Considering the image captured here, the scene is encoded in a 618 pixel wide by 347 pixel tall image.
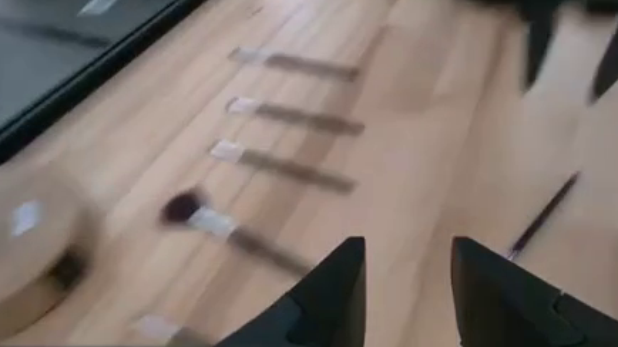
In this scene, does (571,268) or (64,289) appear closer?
(571,268)

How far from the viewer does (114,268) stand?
349 millimetres

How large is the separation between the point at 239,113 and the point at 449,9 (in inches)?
11.60

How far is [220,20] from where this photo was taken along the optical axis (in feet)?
1.946

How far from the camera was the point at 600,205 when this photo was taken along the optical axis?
327mm

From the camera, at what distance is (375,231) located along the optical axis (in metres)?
0.340

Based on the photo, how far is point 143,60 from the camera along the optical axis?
546mm

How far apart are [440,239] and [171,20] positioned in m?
0.440

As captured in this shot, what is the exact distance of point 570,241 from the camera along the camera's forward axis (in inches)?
12.22

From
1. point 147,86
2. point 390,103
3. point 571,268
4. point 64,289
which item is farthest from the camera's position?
point 147,86

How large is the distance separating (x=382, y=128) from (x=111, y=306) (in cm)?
25.5

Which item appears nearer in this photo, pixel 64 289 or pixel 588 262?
pixel 588 262

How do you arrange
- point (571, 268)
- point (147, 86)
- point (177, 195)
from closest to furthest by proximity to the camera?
point (571, 268) → point (177, 195) → point (147, 86)

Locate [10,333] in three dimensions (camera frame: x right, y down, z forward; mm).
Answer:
(-191, 104, 321)

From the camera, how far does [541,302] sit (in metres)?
0.067

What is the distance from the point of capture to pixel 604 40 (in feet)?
1.561

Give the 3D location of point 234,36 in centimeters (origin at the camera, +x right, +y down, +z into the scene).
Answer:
(-8.6, -16.2, 56.2)

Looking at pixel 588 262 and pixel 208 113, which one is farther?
pixel 208 113

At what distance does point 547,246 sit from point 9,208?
0.386 metres

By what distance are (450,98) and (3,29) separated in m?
2.719

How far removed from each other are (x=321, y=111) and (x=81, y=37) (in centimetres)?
228.3

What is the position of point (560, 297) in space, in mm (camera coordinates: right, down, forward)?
(40, 20, 68)

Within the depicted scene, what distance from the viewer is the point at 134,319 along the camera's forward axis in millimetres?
318
